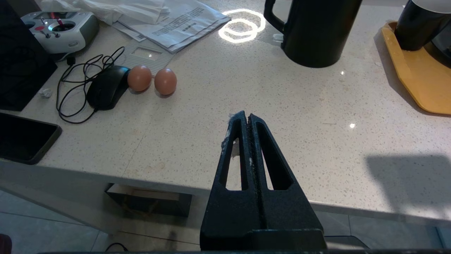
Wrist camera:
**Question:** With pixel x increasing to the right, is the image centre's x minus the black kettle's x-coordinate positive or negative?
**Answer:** negative

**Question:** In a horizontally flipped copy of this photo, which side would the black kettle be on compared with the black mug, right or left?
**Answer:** right

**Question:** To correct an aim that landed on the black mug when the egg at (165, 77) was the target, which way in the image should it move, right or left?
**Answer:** left

